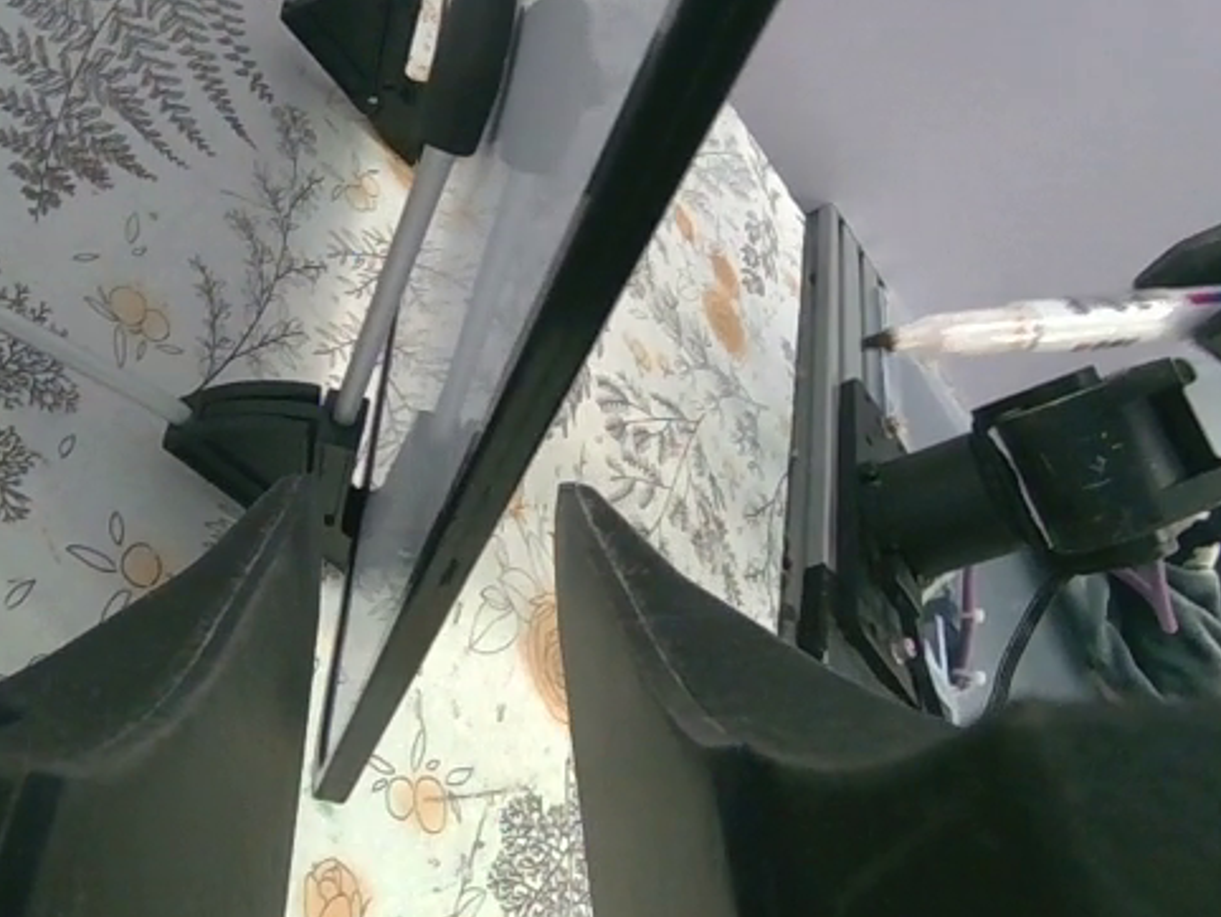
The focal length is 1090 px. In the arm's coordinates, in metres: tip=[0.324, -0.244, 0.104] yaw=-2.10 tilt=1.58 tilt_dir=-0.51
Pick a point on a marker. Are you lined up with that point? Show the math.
Marker: at (1060, 325)
Spot straight below the gripper: (73, 698)
Error right in the picture ≈ 0.090 m
Error up in the picture ≈ 0.050 m
Picture right, in the arm's axes = (cos(yaw), sin(yaw)) = (cos(-2.10), sin(-2.10)) = (-0.505, -0.863)
Picture up, in the arm's axes = (-sin(yaw), cos(yaw)) = (0.863, -0.505)
Move = error right × picture right + error up × picture up = 0.090 × (-0.505, -0.863) + 0.050 × (0.863, -0.505) = (-0.002, -0.103) m
New position = tip + move = (0.324, -0.244) + (-0.002, -0.103) = (0.322, -0.347) m
Distance to move = √((-0.002)² + (-0.103)²) = 0.103 m
Lined up (within 0.02 m)? 0.103 ≥ 0.02, so no
